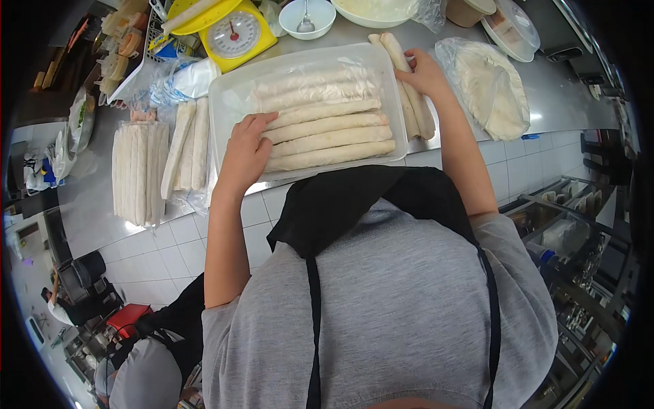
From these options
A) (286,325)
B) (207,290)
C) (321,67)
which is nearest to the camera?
(286,325)

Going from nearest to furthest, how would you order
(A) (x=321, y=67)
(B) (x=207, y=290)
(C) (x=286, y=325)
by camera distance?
(C) (x=286, y=325), (B) (x=207, y=290), (A) (x=321, y=67)

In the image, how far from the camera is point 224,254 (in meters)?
0.25

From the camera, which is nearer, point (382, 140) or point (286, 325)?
point (286, 325)

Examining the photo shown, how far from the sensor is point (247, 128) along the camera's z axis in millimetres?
260

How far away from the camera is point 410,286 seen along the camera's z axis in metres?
0.14

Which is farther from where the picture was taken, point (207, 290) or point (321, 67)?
point (321, 67)

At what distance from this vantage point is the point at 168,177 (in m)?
0.34

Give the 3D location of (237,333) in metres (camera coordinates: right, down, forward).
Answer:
(-0.077, 0.108, 0.145)

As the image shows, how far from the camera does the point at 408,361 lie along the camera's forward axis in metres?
0.11

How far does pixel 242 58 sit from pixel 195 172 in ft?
0.83

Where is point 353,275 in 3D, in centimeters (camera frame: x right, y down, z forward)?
(2.0, 5.1, 15.2)

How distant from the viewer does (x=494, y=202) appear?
0.784 ft

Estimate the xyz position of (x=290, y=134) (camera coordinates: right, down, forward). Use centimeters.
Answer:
(-5.5, -11.3, 31.0)

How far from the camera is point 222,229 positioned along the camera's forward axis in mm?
242

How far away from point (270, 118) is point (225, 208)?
0.15 metres

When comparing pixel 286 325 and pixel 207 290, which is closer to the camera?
pixel 286 325

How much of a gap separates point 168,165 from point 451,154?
1.705 feet

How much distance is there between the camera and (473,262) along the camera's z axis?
0.14 metres

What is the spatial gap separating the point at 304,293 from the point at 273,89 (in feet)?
1.04

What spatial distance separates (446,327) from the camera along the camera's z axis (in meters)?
0.11

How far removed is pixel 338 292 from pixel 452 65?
18.65 inches

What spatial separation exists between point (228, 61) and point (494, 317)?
0.54m
